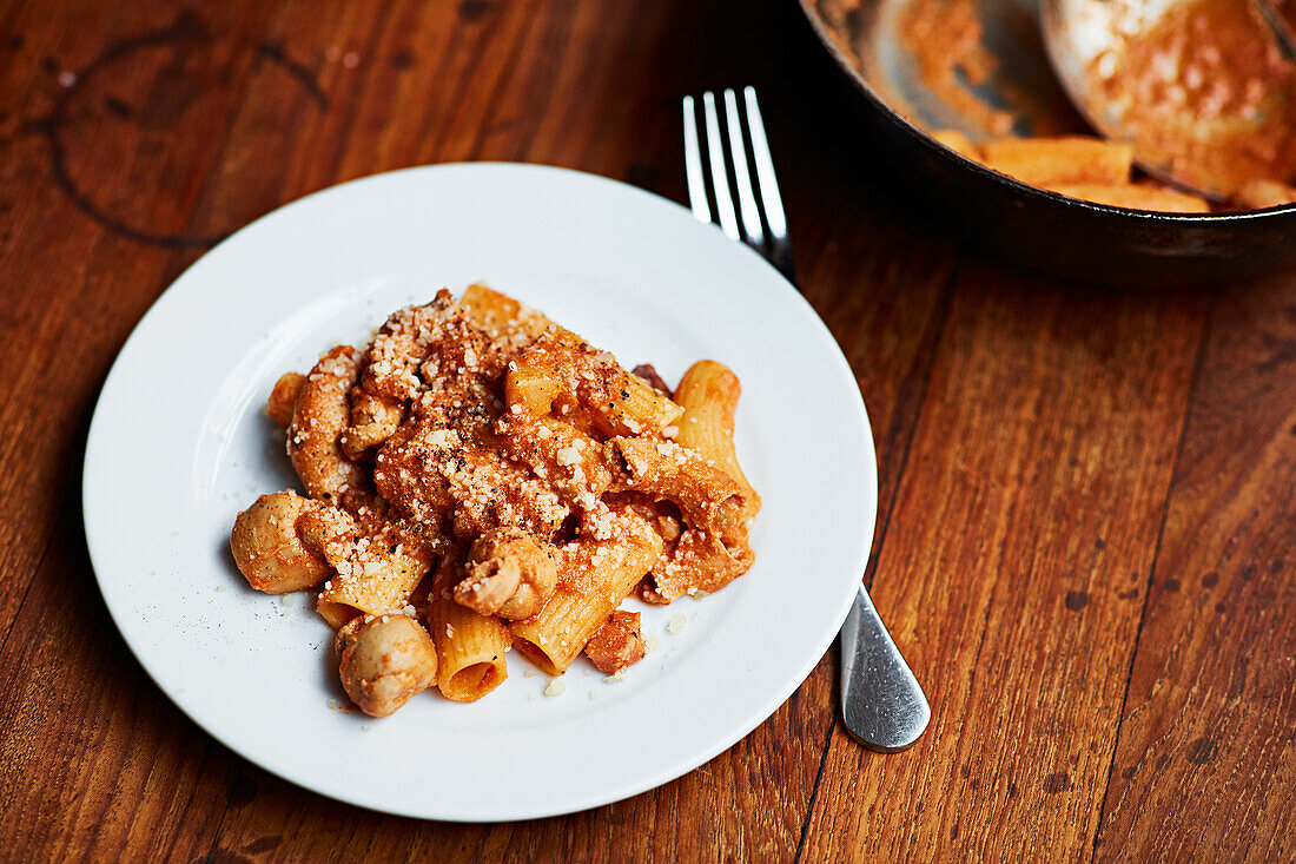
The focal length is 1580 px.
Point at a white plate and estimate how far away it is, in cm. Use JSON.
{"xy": [344, 294], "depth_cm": 47.8}
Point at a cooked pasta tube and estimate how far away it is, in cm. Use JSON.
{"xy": [584, 387], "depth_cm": 43.2}
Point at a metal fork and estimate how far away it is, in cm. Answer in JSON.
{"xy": [866, 637], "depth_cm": 45.0}
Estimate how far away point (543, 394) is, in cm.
42.7
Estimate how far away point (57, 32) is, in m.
0.547
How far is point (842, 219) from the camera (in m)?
0.524
